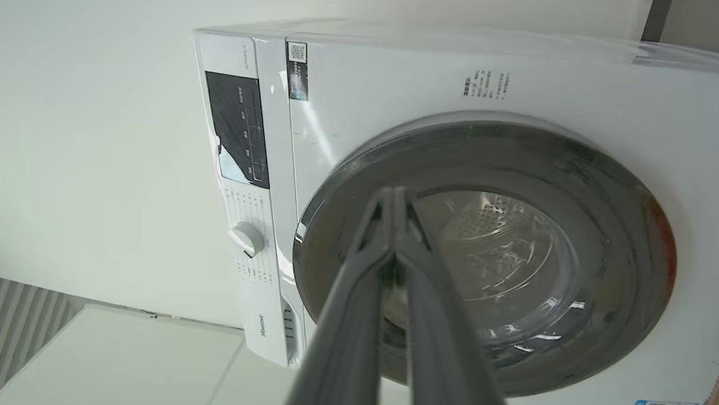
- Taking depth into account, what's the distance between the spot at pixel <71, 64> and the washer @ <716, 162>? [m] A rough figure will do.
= 1.60
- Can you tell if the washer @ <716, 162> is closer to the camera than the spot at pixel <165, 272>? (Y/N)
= Y
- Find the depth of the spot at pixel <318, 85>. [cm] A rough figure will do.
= 41
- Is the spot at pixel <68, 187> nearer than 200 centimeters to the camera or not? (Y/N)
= Y
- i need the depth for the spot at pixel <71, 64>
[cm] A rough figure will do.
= 113
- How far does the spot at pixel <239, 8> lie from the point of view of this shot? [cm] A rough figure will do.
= 95
